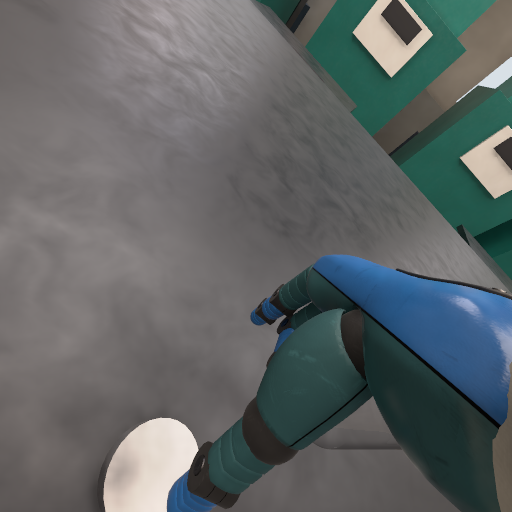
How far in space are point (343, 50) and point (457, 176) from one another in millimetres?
1726

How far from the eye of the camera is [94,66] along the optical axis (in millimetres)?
310

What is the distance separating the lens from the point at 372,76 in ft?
8.640

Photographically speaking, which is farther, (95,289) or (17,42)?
(17,42)

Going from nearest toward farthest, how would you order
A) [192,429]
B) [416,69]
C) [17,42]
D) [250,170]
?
[192,429], [17,42], [250,170], [416,69]

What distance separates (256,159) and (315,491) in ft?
1.339

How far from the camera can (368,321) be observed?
74 mm

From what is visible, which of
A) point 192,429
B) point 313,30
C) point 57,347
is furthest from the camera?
point 313,30

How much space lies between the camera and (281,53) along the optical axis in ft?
2.876

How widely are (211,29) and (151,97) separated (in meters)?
0.403

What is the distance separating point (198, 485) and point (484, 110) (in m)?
3.407

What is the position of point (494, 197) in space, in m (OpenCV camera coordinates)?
(2.414, -0.592, 2.670)

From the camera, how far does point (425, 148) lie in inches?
107.08

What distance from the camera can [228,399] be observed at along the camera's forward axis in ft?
0.684

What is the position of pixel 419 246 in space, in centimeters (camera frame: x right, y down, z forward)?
(43.9, -2.5, 70.8)

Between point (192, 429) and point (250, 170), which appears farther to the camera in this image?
point (250, 170)

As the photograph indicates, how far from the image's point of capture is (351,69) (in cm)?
267.3

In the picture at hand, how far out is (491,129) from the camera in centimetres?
243.7

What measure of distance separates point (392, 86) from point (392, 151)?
152.7cm

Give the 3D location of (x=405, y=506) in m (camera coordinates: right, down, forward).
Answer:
(0.146, 0.244, 0.257)

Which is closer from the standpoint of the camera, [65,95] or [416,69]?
[65,95]

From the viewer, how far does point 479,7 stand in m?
2.190

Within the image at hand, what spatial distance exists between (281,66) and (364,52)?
96.90 inches
